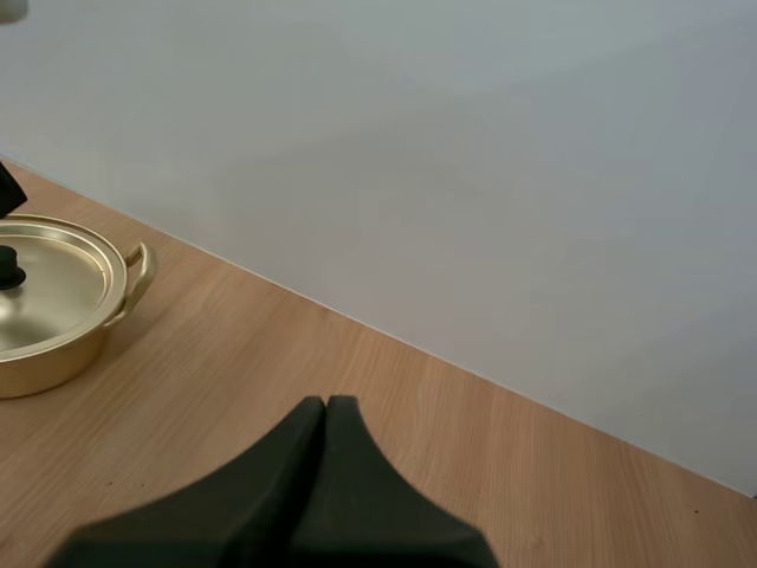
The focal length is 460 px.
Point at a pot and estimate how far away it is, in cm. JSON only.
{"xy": [47, 326], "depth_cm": 33.6}
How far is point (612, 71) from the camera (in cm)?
33.1
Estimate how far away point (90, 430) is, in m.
0.356
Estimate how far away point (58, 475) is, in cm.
32.7
